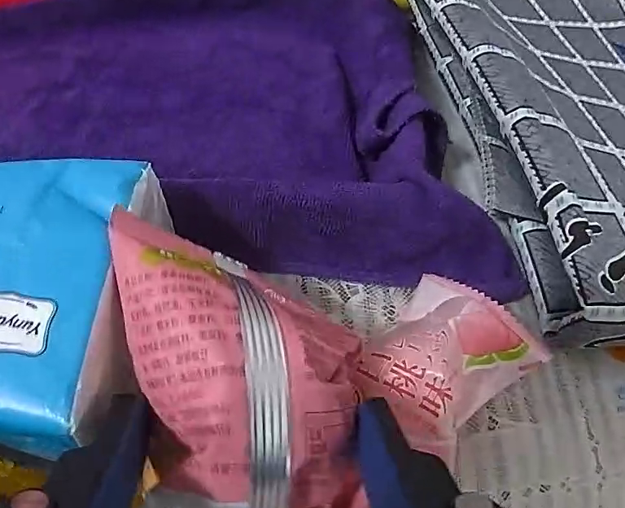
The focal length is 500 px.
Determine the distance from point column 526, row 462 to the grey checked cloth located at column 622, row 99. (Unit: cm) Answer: 21.9 centimeters
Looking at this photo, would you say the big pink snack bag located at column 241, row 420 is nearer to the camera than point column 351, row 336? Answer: yes
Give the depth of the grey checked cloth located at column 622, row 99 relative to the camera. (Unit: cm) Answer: 24.4 centimeters
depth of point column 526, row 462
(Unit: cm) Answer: 14.3 centimeters
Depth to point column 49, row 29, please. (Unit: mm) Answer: 297 millimeters
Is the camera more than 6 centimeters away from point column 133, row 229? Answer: yes
